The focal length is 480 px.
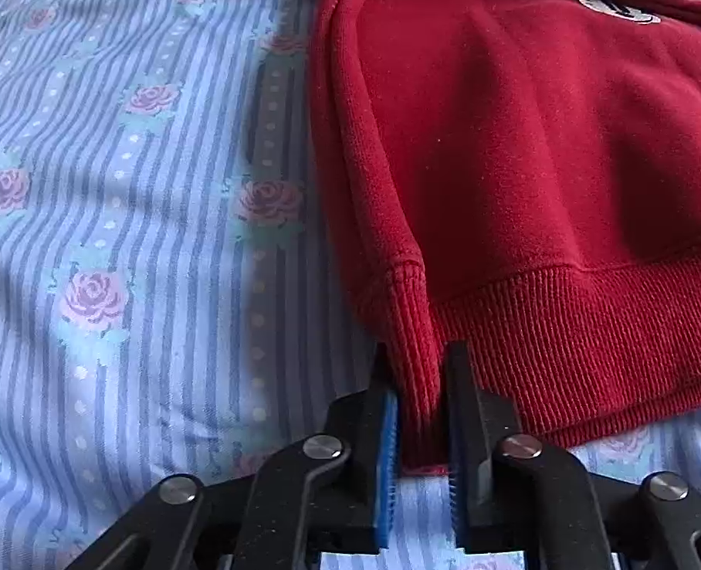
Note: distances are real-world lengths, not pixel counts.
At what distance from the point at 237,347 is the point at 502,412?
0.070 meters

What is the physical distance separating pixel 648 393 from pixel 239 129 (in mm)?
159

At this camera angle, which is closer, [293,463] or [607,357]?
[293,463]

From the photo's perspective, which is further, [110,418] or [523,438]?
[110,418]

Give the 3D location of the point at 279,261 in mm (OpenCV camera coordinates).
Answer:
(-21, -7, 136)

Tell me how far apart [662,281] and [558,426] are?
0.198ft

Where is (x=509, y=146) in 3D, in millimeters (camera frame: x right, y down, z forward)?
(51, -45, 142)

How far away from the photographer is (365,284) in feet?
0.377

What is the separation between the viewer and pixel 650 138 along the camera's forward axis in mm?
151

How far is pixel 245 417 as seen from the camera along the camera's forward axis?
117 mm

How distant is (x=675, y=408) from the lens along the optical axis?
116 mm

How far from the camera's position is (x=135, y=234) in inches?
5.32

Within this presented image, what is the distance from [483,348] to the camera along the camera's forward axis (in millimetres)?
122

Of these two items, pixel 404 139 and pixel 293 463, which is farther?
pixel 404 139

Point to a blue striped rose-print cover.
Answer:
(79, 174)

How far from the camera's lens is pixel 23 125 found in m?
0.153

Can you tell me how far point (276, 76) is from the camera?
17.3 centimetres

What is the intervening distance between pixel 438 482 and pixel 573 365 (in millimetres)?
48

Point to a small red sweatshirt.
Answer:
(580, 114)
